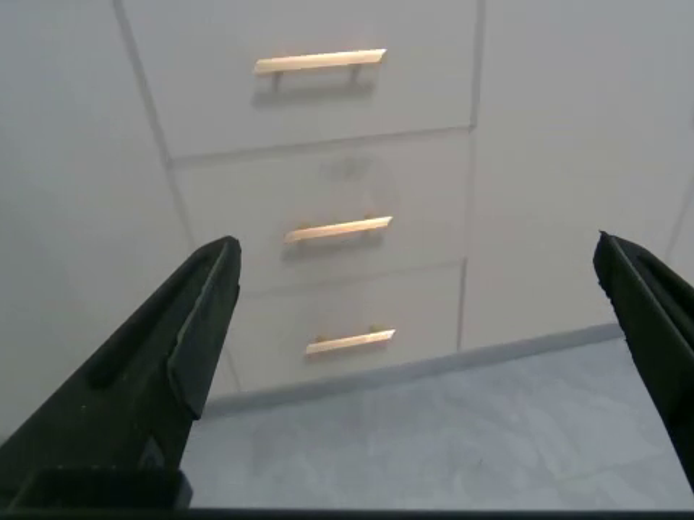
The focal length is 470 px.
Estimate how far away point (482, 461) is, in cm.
83.3
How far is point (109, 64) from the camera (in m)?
0.54
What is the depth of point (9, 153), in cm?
56.7
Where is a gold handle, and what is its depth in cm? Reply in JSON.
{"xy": [273, 65], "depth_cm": 57.5}
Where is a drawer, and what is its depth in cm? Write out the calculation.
Location: (229, 109)
Opposite edges: (146, 78), (472, 78)
Size in the image = 472 - 146 = 326 px
Real size ≈ 42.2 cm
Depth = focal length × real size / size in the image = 470 × 42.2 / 326 = 60.8 cm
